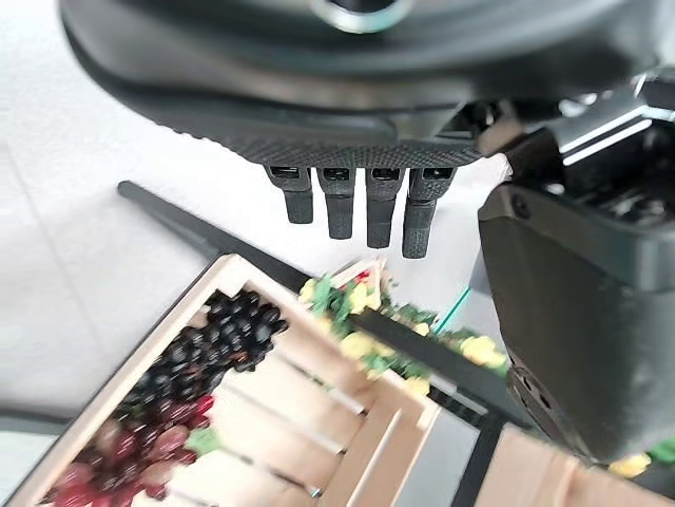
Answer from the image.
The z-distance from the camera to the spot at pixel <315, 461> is 0.481 metres.
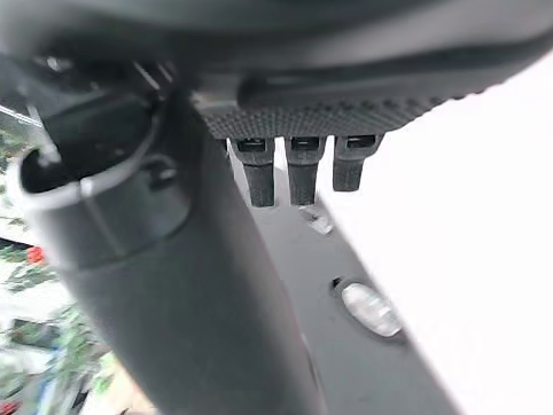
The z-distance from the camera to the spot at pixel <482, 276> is 0.671 metres.
